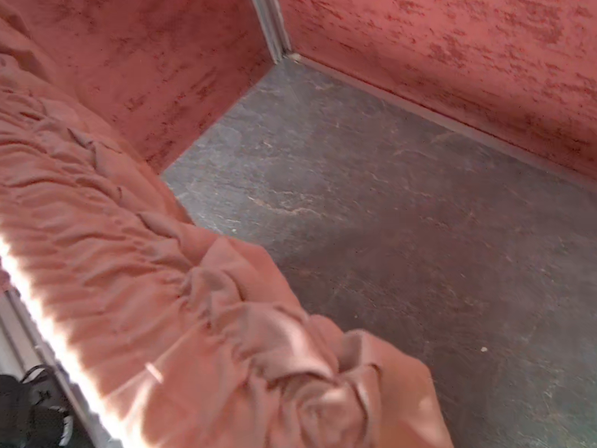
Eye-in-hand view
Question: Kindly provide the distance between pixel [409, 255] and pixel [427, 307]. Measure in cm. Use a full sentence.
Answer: The estimated distance from pixel [427, 307] to pixel [409, 255] is 8.1 cm.

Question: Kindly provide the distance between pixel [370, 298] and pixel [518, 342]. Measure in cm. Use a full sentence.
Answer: The estimated distance from pixel [518, 342] to pixel [370, 298] is 19.6 cm.

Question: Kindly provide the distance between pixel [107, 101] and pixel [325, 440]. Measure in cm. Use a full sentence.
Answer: The estimated distance from pixel [325, 440] to pixel [107, 101] is 77.5 cm.

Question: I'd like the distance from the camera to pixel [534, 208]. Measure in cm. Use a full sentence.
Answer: Seen from the camera, pixel [534, 208] lies at a depth of 54.5 cm.

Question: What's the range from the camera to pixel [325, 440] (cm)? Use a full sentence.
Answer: Pixel [325, 440] sits 7.8 cm from the camera.

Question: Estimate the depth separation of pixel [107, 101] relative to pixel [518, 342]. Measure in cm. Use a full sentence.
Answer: The depth of pixel [107, 101] exceeds that of pixel [518, 342] by 25.8 cm.

